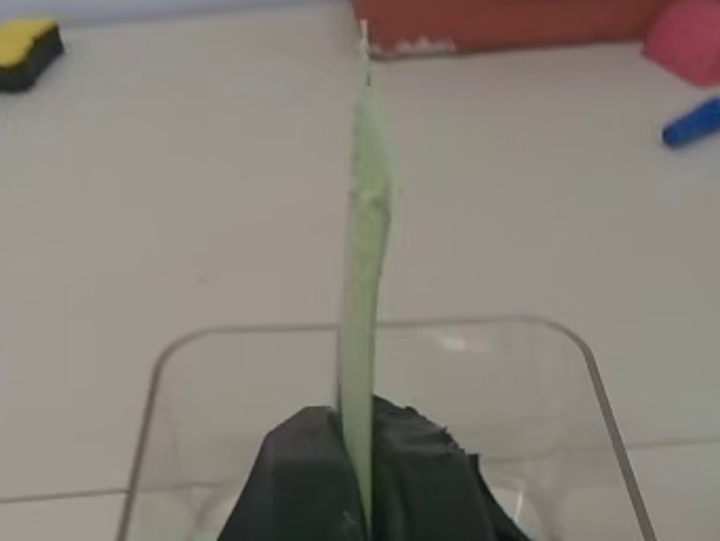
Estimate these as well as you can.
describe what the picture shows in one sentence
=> Dark gripper fingers hold a thin pale green item over a clear container on an off-white surface, with a yellow and black block, a red object, a pinkish-red object and a blue item toward the back.
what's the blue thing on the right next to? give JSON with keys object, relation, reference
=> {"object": "blue thing", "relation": "next to", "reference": "pinkish-red object"}
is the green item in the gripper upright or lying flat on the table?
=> It's being held upright.
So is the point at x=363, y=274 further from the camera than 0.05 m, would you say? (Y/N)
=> Y
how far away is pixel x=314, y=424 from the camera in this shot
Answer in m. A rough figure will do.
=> Somewhere near 0.08 m.
